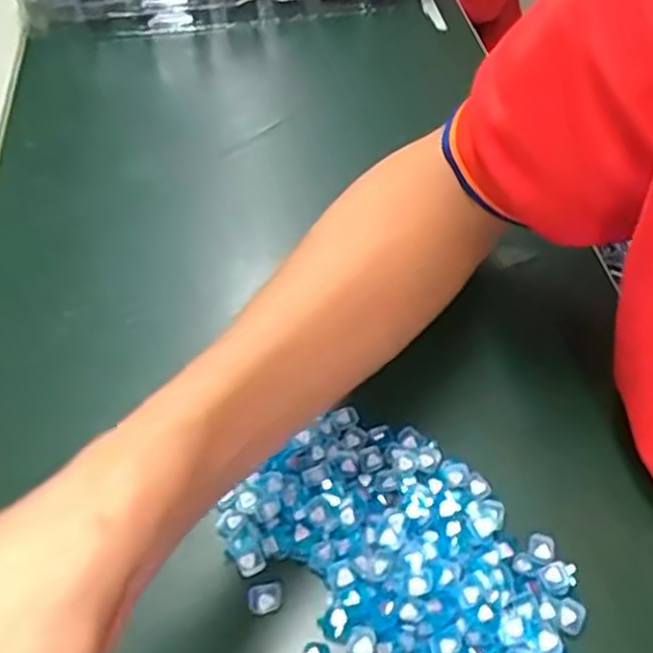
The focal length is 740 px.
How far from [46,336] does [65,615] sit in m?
0.235

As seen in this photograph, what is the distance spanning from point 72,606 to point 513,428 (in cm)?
25.5

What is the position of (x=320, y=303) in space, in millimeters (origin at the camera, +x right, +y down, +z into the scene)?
(-2, -9, 276)

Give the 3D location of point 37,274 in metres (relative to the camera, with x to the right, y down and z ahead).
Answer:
(-0.155, -0.030, 0.422)

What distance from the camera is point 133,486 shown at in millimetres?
211

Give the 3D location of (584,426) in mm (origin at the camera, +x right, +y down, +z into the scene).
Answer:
(137, 53, 386)

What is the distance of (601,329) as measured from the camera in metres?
0.400

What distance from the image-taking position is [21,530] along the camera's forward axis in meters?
0.199

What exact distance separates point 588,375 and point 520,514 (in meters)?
0.083

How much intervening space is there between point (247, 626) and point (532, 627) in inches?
5.39

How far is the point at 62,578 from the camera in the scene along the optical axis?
0.193m

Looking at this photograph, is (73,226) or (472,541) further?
(73,226)

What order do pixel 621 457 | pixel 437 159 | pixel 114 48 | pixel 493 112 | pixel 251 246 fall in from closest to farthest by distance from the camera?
pixel 493 112
pixel 437 159
pixel 621 457
pixel 251 246
pixel 114 48

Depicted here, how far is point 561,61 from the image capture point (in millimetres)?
251

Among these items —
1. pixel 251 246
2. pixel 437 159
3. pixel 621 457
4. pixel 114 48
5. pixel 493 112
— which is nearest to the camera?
pixel 493 112

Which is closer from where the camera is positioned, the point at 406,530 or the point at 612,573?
the point at 406,530

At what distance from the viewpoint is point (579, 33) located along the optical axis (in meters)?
0.245

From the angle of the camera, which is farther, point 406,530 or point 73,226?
point 73,226

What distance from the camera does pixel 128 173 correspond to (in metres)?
0.478

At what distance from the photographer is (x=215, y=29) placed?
23.03 inches

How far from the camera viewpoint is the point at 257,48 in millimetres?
591

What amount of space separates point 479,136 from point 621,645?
245 mm

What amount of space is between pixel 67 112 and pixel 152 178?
0.313 feet
